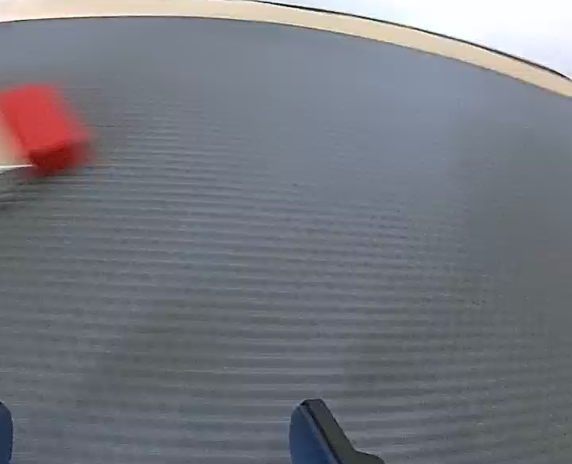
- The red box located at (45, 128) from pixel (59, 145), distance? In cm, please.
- I'd say 1.0 cm.
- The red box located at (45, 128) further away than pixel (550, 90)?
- No
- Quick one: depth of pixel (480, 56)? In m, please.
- About 0.368 m.
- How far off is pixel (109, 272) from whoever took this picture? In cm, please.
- It's roughly 15.1 cm from the lens.
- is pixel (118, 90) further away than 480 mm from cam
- No
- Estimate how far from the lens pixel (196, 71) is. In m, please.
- Pixel (196, 71) sits about 0.251 m away.
